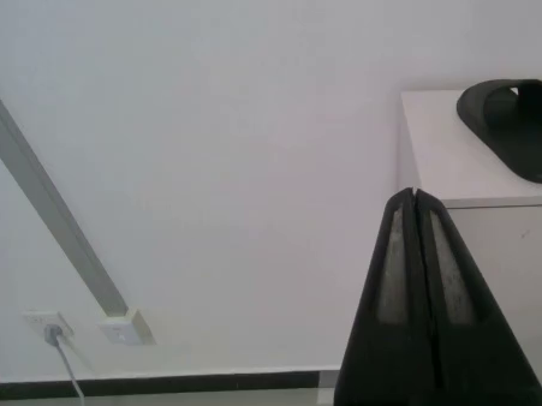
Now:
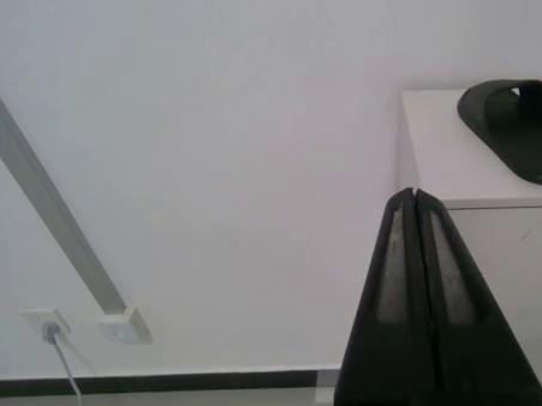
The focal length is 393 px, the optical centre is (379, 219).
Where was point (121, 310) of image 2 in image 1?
[124, 312]
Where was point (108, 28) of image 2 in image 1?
[109, 31]
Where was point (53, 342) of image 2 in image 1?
[56, 345]
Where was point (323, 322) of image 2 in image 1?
[325, 323]
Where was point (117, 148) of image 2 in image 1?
[118, 150]
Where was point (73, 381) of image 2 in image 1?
[76, 383]
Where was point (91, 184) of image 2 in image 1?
[93, 186]
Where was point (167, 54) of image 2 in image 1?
[167, 57]
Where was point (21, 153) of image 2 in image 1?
[22, 156]
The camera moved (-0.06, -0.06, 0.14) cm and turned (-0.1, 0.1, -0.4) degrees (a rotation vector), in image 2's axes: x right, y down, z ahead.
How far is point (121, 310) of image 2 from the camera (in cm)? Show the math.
Same point in image 1: (124, 312)
Lens distortion: small
With the camera's turn undone = (124, 312) rotated by (0.1, -0.1, 0.4) degrees = (122, 310)
Disparity in x = 122 - 121 = 1 px, too small to triangulate
Depth ~ 63.3 cm
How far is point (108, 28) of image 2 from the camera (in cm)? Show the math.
Same point in image 1: (109, 31)
Lens distortion: small
With the camera's turn undone = (109, 31) rotated by (0.1, -0.1, 0.4) degrees = (109, 28)
Disparity in x = 109 - 108 = 1 px, too small to triangulate
Depth ~ 40.1 cm
